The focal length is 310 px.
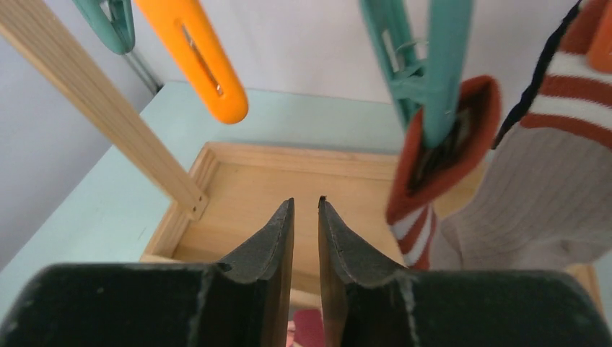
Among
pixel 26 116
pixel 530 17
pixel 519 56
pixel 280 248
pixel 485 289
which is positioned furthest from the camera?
pixel 26 116

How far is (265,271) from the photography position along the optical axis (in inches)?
2.81

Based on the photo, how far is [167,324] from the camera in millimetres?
30

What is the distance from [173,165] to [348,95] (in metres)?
0.358

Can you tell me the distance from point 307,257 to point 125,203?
393mm

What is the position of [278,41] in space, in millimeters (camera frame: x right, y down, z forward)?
(-56, -247, 583)

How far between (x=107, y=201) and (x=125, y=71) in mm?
361

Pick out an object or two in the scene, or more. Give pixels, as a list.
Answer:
- orange-cuffed striped sock [415,195]
- teal clip [432,72]
- unused orange clip [195,58]
- cream ribbed sock [548,202]

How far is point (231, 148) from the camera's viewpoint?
1.833ft

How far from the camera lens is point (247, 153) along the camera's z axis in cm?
55.5

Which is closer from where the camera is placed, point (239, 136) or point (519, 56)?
point (519, 56)

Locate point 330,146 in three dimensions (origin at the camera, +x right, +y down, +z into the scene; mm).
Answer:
(40, -50, 576)

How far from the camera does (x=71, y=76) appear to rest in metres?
0.319

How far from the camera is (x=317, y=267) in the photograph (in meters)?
0.446

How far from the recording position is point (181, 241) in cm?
52.1

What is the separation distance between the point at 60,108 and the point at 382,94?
68.8cm

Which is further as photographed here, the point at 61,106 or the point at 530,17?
the point at 61,106

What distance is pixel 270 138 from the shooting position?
2.040 feet
